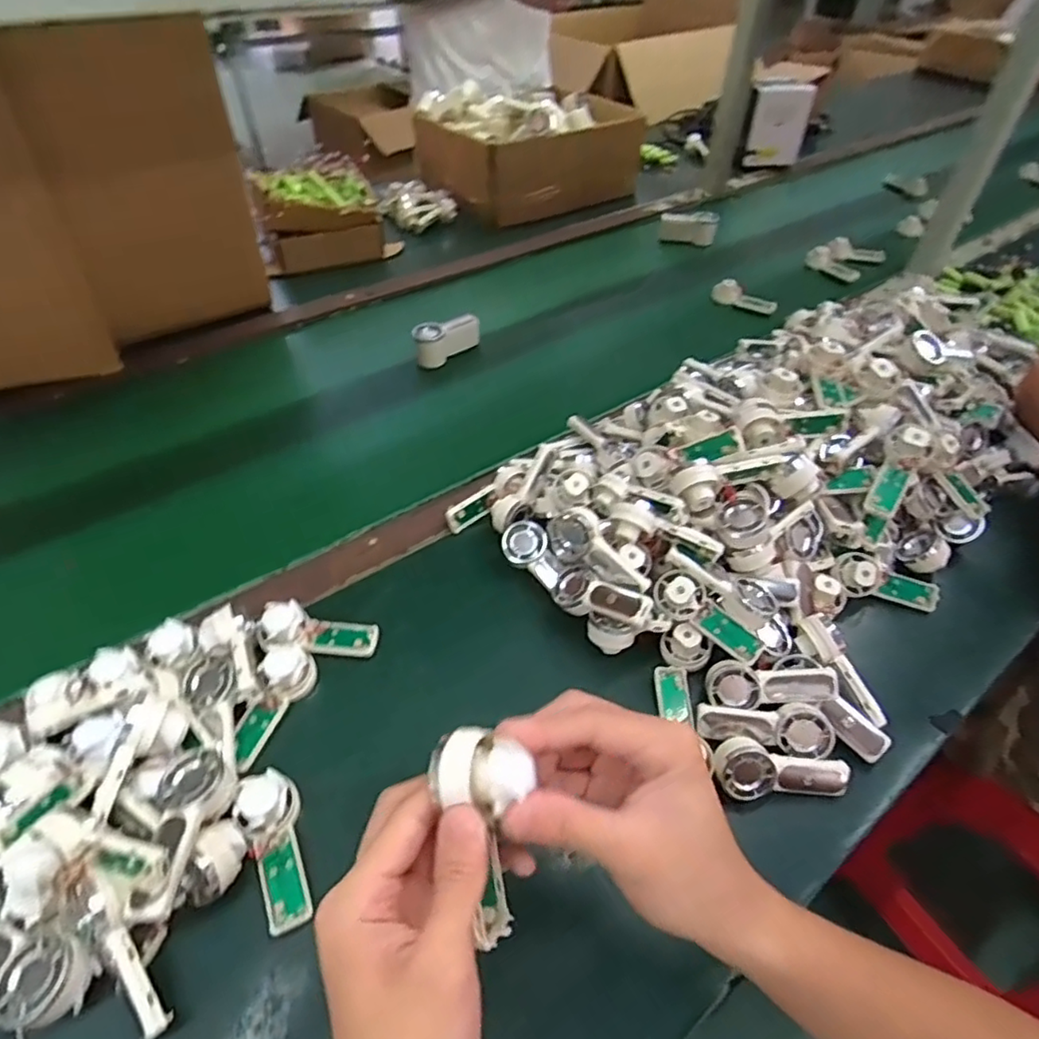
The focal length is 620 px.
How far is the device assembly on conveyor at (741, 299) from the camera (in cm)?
91.1
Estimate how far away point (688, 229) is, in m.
1.05
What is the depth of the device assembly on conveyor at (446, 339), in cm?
81.3
